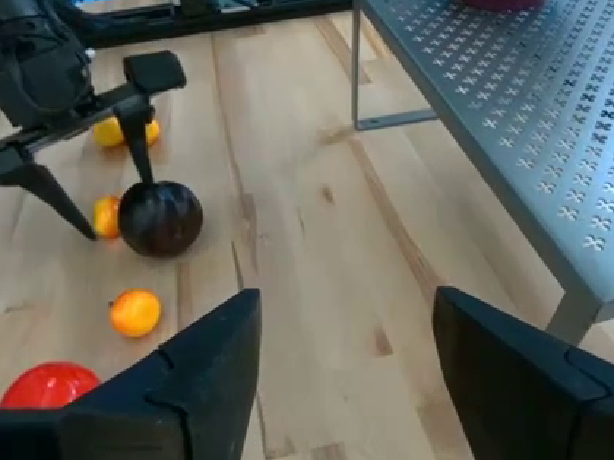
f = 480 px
lens-to-spot at pixel column 551, row 343 distance (centimetres): 7
lens-to-spot at pixel column 430, row 121 distance (centimetres): 47
lens-to-spot at pixel column 440, row 40 distance (centimetres): 29
lens-to-spot at pixel column 113, row 91 distance (centimetres): 36
